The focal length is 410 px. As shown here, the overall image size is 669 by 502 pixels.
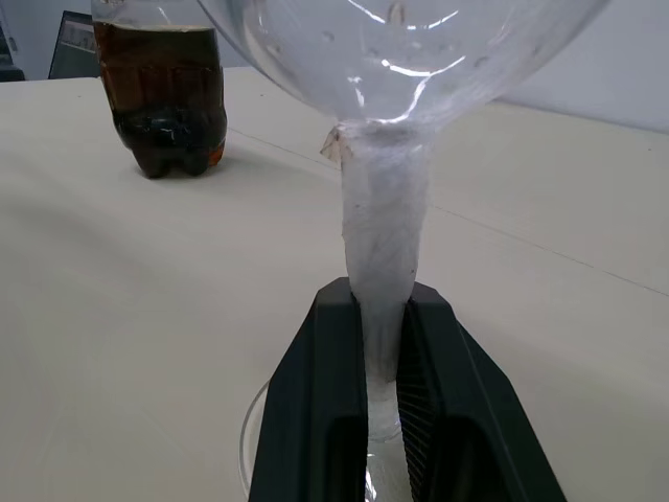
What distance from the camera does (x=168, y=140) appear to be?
0.804 ft

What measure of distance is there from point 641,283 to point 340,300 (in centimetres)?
19.1

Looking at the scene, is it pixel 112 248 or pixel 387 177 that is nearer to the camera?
pixel 387 177

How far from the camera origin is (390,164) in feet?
0.213

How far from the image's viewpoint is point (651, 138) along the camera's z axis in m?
0.427

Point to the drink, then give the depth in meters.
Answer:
(166, 111), 0.238 meters

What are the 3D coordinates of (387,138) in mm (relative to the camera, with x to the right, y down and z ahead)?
(9, -18, 65)

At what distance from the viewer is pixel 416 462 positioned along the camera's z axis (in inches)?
2.65

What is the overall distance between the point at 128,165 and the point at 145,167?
39 millimetres

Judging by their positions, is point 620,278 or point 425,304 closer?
point 425,304

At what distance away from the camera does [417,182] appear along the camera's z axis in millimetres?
66

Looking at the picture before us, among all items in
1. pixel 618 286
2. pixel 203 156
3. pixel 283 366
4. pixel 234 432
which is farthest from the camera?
pixel 203 156

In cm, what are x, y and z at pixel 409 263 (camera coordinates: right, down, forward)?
(1.4, 0.2, 7.3)

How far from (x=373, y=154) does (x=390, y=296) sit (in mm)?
26

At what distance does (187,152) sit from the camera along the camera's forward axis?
25.3cm

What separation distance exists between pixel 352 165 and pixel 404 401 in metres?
0.043

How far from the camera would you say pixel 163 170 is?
0.264m

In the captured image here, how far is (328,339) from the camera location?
0.067 m
